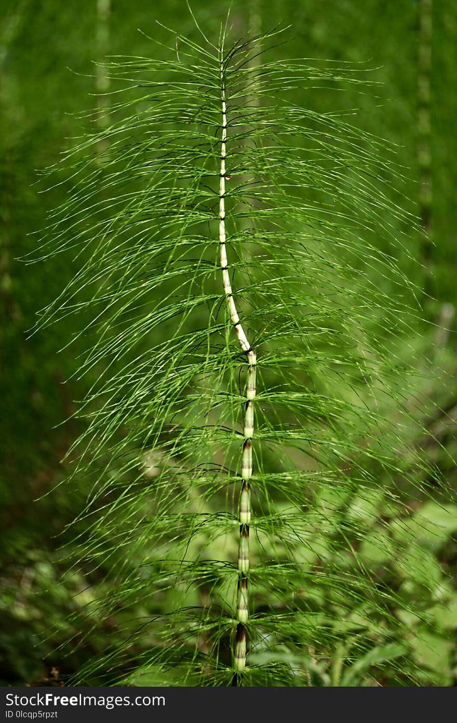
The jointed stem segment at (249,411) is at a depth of 86.0 cm.
